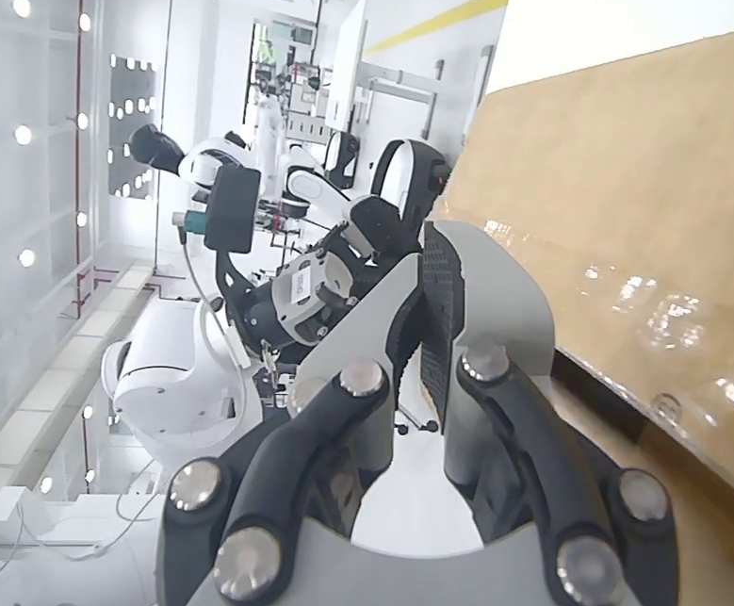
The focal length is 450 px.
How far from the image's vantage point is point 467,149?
302 mm

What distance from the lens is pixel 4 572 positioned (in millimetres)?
498

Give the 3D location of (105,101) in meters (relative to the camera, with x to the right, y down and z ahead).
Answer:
(-3.793, -2.901, 6.700)

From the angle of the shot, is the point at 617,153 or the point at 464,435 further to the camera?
the point at 617,153

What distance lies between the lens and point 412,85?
200.7 cm

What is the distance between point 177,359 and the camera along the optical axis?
15.64 inches

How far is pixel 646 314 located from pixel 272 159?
2020 millimetres

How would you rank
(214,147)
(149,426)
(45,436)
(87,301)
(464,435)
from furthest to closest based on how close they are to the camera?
(87,301) → (45,436) → (214,147) → (149,426) → (464,435)

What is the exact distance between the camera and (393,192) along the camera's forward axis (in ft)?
7.190

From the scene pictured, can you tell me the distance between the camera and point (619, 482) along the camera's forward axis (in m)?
0.070

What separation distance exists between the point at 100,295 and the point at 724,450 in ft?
28.063

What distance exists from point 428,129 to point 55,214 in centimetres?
625.2

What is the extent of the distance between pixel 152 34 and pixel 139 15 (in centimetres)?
28.8

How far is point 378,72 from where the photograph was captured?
1939 mm

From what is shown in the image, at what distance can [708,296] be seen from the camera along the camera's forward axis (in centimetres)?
11.2

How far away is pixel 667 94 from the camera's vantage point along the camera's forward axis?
0.134 metres

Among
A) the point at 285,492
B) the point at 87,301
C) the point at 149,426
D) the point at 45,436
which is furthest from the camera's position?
the point at 87,301

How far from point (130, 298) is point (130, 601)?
778.5 cm

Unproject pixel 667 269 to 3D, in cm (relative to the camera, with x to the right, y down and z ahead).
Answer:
(9.1, -1.0, 12.7)

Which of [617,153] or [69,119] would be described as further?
[69,119]

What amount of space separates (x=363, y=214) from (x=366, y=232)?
0.017 meters

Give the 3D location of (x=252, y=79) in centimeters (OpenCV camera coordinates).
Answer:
(-173.2, -328.1, 663.7)

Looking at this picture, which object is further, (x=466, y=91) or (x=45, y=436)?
(x=45, y=436)
